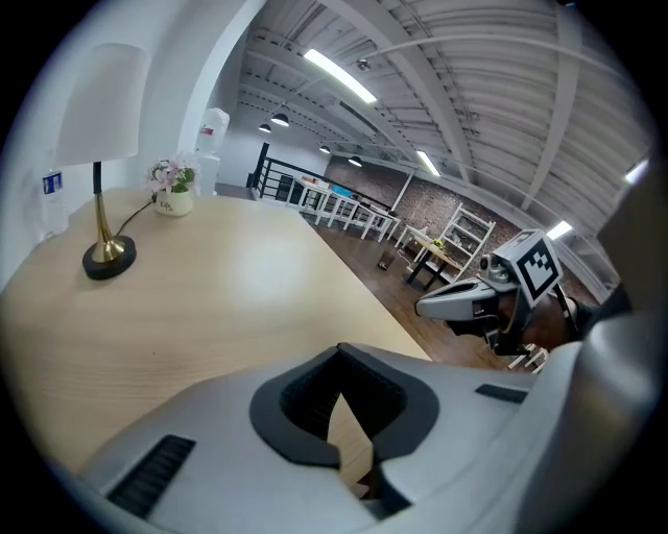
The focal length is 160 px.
Input: Depth of the surface at (360, 168) from the viewer?
(A) 371 cm
(B) 601 cm
Output: (B)
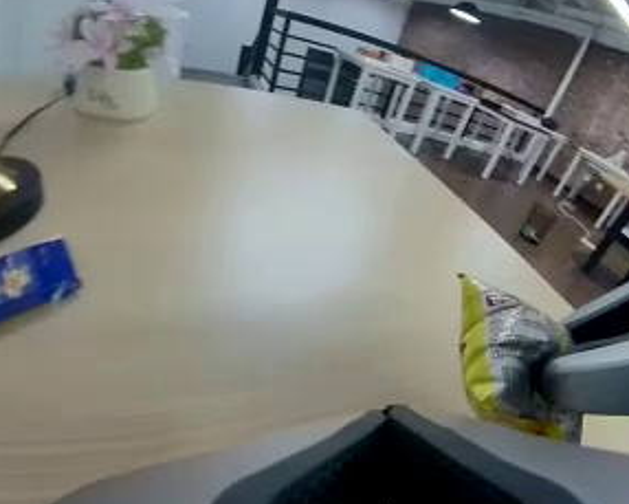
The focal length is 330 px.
Input: Depth of the surface at (454, 172) from the viewer?
(A) 145 cm
(B) 308 cm
(C) 69 cm
Output: (B)
